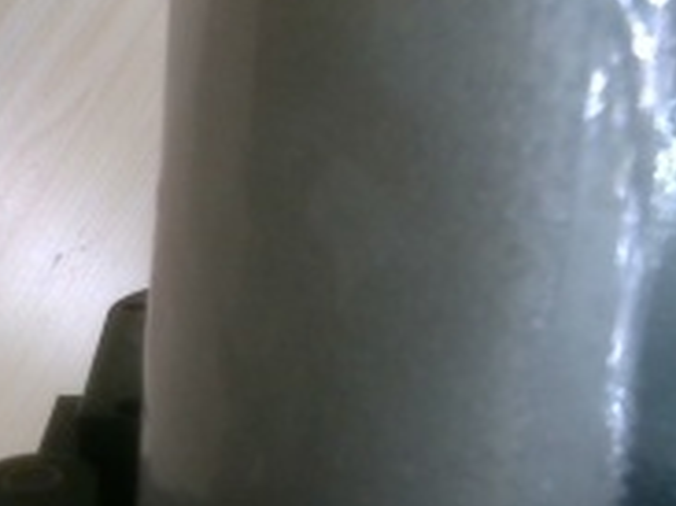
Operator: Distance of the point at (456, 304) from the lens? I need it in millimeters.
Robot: 59 millimeters
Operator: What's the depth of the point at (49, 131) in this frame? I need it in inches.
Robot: 12.4 inches
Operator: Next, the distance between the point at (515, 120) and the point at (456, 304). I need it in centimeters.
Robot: 1.3 centimeters
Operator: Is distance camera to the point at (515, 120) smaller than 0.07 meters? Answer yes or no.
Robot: yes
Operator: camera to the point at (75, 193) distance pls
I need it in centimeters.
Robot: 36.1 centimeters
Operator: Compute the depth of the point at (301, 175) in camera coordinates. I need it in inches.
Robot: 2.4 inches
